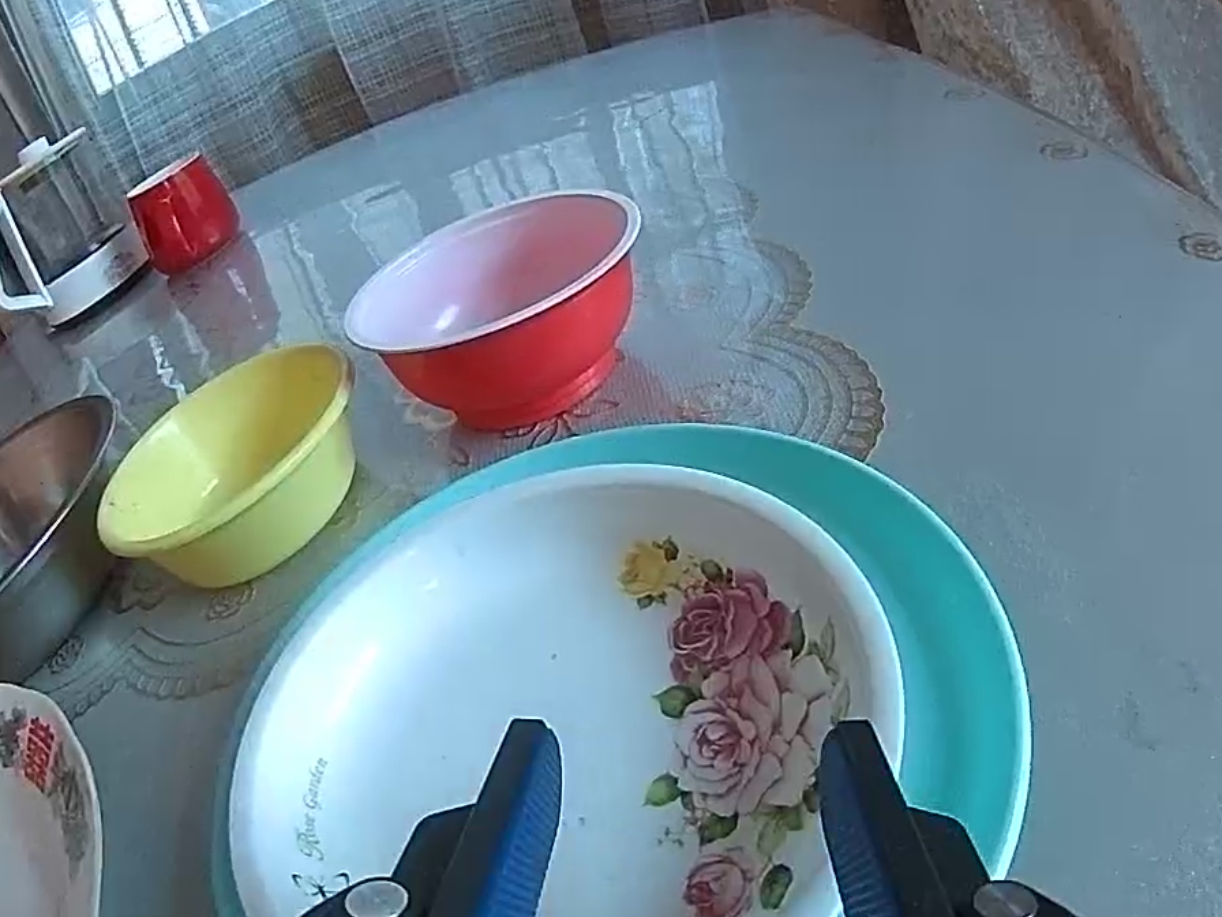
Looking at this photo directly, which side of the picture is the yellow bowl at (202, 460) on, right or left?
Left

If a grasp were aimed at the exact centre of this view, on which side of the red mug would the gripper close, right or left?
Right

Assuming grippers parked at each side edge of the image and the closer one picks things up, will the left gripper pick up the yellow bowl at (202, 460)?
Yes

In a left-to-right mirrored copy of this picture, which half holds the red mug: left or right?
Right

